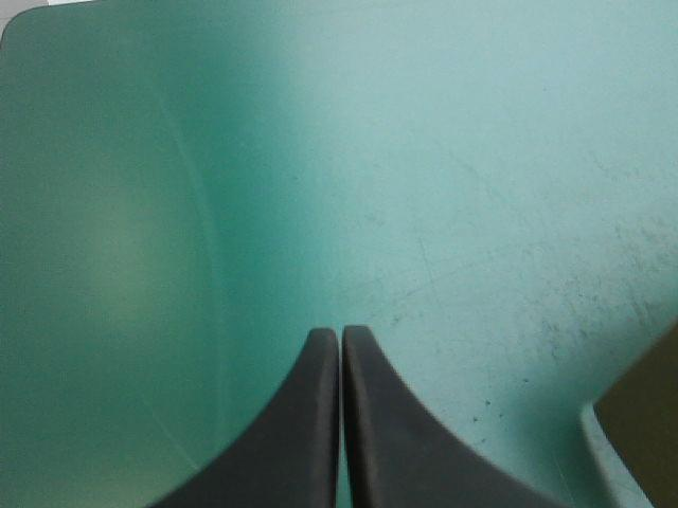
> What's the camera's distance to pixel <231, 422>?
Approx. 33.8 centimetres.
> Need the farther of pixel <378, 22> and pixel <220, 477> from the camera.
Pixel <378, 22>.
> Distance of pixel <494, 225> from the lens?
Approx. 40.2 centimetres.
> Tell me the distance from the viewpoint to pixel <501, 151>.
Approx. 43.3 centimetres.
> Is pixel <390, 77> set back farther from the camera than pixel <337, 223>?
Yes.
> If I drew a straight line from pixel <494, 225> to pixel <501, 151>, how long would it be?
Approx. 7.1 centimetres.
